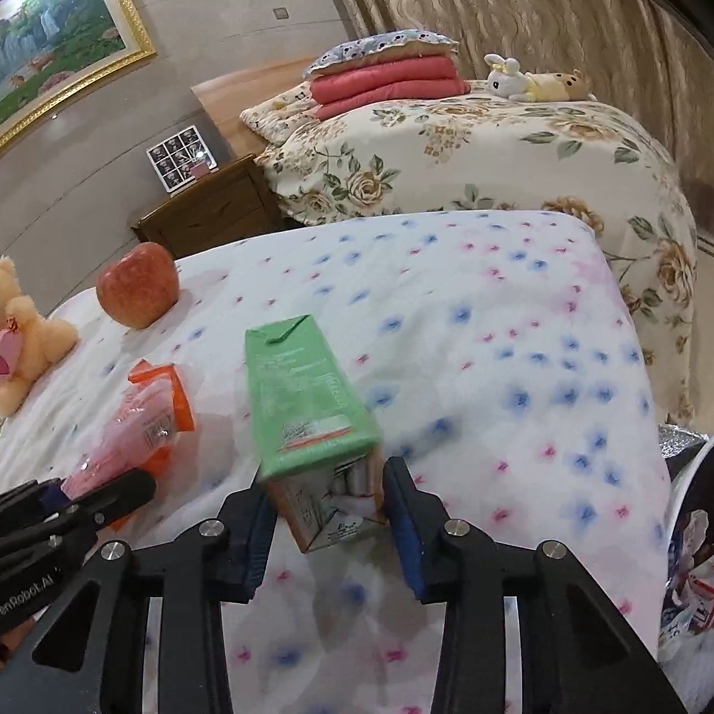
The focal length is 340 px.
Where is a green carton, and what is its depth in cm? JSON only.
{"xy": [316, 437], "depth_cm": 9.0}
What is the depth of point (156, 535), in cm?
14.6
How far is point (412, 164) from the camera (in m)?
0.751
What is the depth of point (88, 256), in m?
1.188
